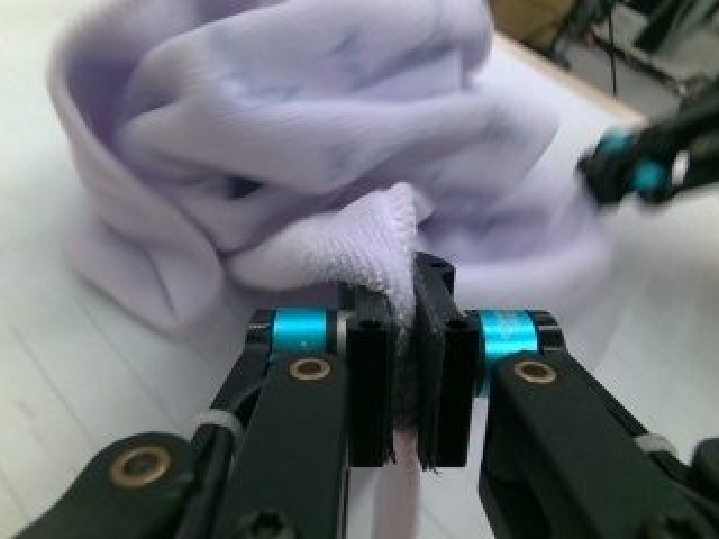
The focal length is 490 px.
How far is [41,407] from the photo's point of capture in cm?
13.2

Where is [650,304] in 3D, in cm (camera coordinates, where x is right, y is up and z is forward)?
(14.6, -1.8, 24.9)

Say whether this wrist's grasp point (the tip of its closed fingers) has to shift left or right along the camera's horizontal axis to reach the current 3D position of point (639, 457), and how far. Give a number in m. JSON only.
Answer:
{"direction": "right", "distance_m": 0.025}

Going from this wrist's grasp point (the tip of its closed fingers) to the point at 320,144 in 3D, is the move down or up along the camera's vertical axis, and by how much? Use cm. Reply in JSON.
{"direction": "up", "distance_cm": 4.1}

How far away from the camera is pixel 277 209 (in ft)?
0.483

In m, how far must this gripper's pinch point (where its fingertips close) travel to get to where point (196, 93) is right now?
0.067

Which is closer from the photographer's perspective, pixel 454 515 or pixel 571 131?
pixel 454 515

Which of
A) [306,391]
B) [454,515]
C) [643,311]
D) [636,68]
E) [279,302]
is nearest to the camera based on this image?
[306,391]

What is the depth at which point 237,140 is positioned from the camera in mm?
131

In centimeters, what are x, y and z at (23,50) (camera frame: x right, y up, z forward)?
(-17.3, 11.3, 24.3)

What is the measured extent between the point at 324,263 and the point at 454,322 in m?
0.034

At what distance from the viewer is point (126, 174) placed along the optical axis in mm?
135

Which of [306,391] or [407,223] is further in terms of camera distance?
[407,223]

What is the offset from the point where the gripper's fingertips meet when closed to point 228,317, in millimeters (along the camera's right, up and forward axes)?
(-52, -10, 56)

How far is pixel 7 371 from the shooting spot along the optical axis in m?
0.136

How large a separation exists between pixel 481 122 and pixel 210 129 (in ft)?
0.265

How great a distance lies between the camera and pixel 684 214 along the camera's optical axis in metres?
0.331

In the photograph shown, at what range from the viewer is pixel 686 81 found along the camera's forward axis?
9.153 ft

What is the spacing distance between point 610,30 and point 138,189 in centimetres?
338.4

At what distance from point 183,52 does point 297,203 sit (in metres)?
0.051

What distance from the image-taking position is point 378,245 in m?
0.099

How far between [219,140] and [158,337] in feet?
0.226

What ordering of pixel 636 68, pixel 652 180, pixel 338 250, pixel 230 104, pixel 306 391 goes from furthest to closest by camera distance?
1. pixel 636 68
2. pixel 652 180
3. pixel 230 104
4. pixel 338 250
5. pixel 306 391

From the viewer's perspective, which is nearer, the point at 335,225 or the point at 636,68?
the point at 335,225

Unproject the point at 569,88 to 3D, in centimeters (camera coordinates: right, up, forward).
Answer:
(18.9, 16.3, 44.4)

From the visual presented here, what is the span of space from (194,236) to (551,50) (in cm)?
281.7

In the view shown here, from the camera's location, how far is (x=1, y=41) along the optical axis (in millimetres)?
242
